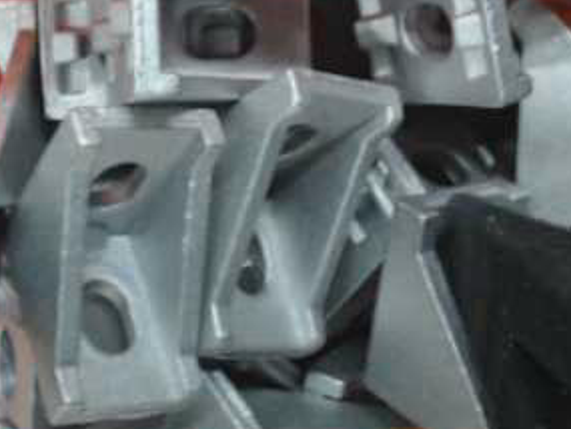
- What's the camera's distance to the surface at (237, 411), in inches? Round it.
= 7
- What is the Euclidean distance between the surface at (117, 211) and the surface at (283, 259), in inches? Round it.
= 1
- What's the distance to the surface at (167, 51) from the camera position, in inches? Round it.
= 6
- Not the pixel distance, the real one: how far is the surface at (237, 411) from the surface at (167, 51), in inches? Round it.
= 2
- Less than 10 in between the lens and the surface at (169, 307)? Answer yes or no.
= Yes.
